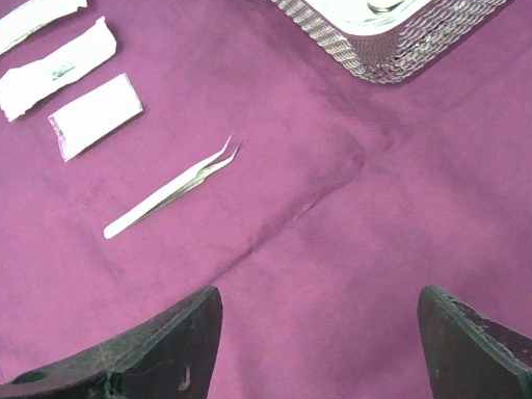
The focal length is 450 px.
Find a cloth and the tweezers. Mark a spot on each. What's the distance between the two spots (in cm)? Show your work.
Cloth: pixel (529, 180), depth ≈ 26.5 cm
Tweezers: pixel (205, 167), depth ≈ 31.8 cm
Gap across the image ≈ 20.6 cm
Depth gap = 31.8 − 26.5 = 5.3 cm
Distance = √(gap across the image² + depth gap²) = √(20.6² + 5.3²) = 21.3 cm
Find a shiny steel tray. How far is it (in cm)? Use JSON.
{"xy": [386, 27], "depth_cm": 24.0}
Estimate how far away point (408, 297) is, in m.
0.261
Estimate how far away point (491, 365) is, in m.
0.084
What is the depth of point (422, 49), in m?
0.274
